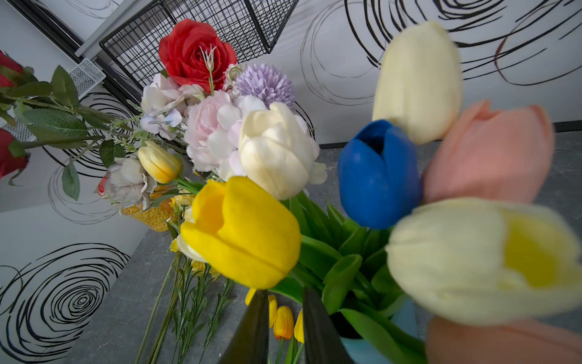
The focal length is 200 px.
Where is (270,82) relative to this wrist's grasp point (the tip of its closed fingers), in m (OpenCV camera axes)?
(-0.014, -0.134, 0.089)

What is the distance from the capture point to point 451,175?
71 mm

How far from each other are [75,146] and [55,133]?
0.021 metres

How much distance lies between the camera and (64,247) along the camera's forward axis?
579 mm

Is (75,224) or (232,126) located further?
(75,224)

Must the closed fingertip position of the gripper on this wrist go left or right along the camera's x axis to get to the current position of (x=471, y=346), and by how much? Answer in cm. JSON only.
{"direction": "right", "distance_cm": 5.2}

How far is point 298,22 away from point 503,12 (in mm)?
297

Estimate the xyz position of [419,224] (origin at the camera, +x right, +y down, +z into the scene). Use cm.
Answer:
(3.9, 1.1, 5.8)

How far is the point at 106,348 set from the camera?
49.0 centimetres

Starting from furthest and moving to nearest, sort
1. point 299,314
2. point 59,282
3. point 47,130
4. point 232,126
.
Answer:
1. point 59,282
2. point 299,314
3. point 47,130
4. point 232,126

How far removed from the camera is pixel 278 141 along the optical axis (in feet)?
0.287

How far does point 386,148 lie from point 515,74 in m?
0.445

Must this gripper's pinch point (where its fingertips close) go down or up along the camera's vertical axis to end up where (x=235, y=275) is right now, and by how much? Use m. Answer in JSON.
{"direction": "up", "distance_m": 0.021}

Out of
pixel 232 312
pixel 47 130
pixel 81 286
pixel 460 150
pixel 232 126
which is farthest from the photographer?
pixel 81 286

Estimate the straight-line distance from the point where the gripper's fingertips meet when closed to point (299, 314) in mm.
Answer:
273

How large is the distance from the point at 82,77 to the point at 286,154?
77.7 cm

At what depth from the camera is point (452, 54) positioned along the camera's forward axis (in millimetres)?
73

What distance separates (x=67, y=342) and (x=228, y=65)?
2.837 feet

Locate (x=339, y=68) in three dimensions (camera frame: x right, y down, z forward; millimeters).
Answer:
(112, -214, 415)

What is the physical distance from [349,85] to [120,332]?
2.509 feet

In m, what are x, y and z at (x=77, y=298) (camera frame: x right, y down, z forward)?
(-0.615, 0.326, 0.602)

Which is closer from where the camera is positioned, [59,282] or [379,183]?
[379,183]

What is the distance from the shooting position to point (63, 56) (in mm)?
576

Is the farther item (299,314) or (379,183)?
(299,314)

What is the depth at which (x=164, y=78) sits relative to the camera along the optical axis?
21.1 centimetres

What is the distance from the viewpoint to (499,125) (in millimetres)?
63

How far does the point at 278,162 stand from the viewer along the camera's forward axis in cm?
9.0
